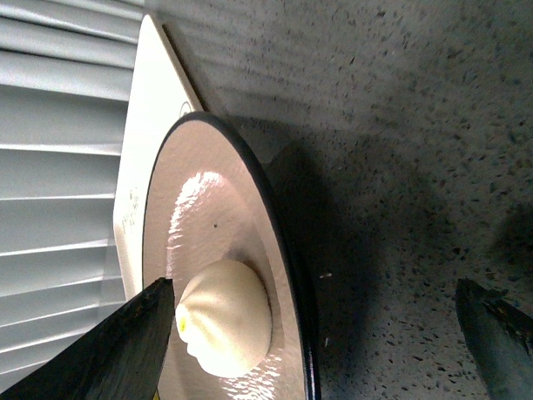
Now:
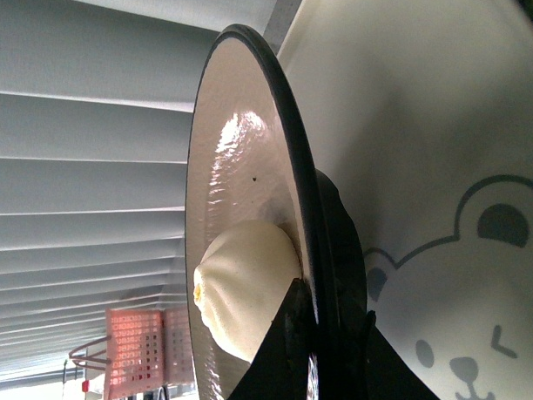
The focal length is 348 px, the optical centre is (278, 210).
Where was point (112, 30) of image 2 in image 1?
[32, 101]
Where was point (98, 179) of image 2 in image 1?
[21, 220]
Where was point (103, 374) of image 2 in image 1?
out of view
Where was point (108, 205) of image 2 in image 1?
[30, 243]
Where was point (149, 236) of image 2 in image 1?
[69, 279]
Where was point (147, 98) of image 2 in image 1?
[58, 139]
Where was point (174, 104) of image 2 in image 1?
[78, 143]
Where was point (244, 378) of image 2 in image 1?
on the gripper
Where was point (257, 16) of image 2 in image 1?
[121, 84]
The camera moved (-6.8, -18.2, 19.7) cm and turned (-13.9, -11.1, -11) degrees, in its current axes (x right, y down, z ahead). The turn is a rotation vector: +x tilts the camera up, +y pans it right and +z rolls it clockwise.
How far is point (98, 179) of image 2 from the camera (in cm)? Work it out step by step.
Same point in image 1: (21, 220)
Lens distortion: small
Without the rotation = (21, 220) rotated by (13.9, 11.1, 11) degrees = (116, 98)
Shift in y = 98 - 179 = -81 px
Pixels from centre = 98 - 210 = -112 px
Depth = (focal length × move down - pixels from centre × move ahead) / shift = (348 × (-18.2) - (-112) × 19.7) / (-81) = (-6333.6 - (-2206.4)) / (-81) = -4127.2 / (-81) = 51.0 cm
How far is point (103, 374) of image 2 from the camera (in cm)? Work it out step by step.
Same point in image 1: out of view, so can't triangulate
Depth by eye ≈ 101.7 cm
